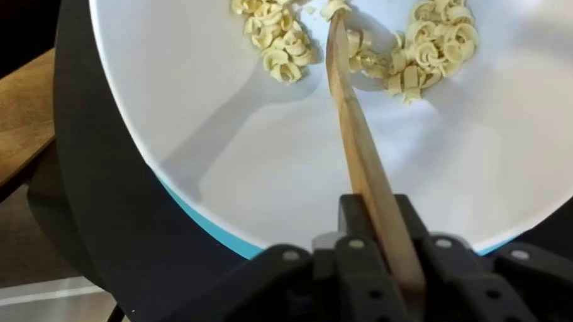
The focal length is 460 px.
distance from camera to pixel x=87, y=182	50.7 cm
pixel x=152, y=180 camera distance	49.3 cm
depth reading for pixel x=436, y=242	12.8 cm
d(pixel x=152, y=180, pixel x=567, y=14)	39.4 cm
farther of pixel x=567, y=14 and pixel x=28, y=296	Pixel x=28, y=296
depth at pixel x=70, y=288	173.6 cm
